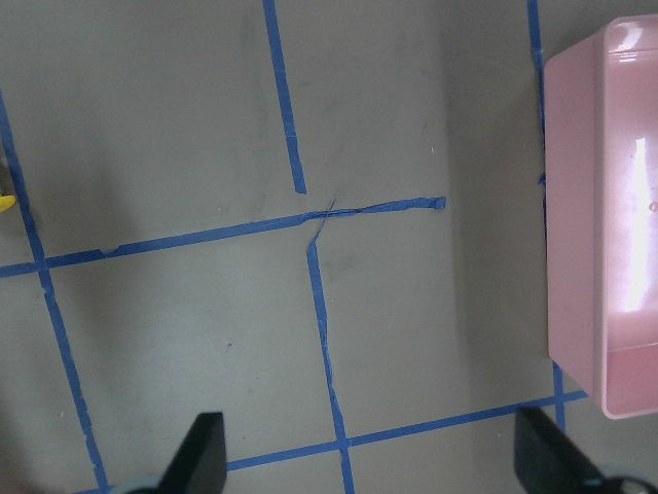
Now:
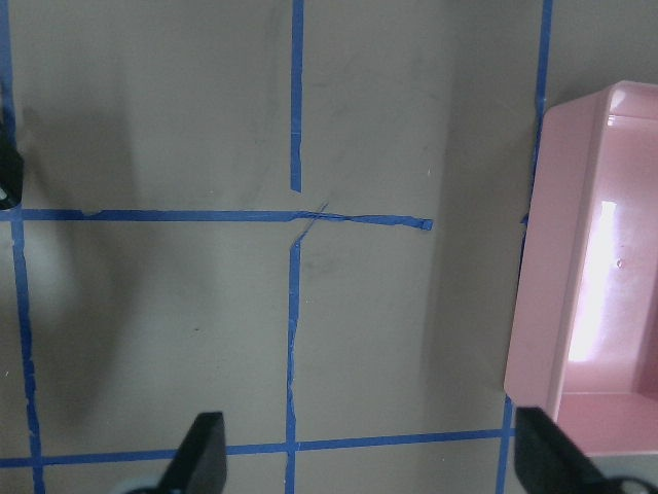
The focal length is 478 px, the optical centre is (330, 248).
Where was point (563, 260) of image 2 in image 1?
[587, 216]
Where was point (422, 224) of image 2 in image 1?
[434, 204]
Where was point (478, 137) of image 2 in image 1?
[478, 104]
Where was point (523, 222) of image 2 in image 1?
[541, 183]
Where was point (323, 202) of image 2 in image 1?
[330, 199]
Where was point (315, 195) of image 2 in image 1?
[321, 193]
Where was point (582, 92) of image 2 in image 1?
[581, 35]
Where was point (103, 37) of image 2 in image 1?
[88, 80]
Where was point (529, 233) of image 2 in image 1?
[549, 192]
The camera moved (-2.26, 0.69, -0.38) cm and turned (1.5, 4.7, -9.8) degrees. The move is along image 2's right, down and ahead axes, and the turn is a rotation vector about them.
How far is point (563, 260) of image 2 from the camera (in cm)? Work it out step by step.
In image 1: (587, 216)
Lens distortion: small
With the camera's turn undone = (587, 216) rotated by (-1.5, -4.7, 9.8) degrees = (539, 269)
Parallax in x = 539 - 563 = -24 px
Pixels from centre = 539 - 330 = 209 px
Depth = (focal length * move right - pixels from centre * move ahead) / parallax = (478 * (-2.26) - 209 * (-0.38)) / (-24) = (-1080.28 - (-79.42)) / (-24) = -1000.86 / (-24) = 41.7 cm
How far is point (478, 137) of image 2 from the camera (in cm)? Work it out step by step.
In image 1: (478, 104)
Lens distortion: small
With the camera's turn undone = (478, 104) rotated by (-1.5, -4.7, 9.8) degrees = (456, 144)
Parallax in x = 456 - 478 = -22 px
Pixels from centre = 456 - 330 = 126 px
Depth = (focal length * move right - pixels from centre * move ahead) / parallax = (478 * (-2.26) - 126 * (-0.38)) / (-22) = (-1080.28 - (-47.88)) / (-22) = -1032.4 / (-22) = 46.9 cm
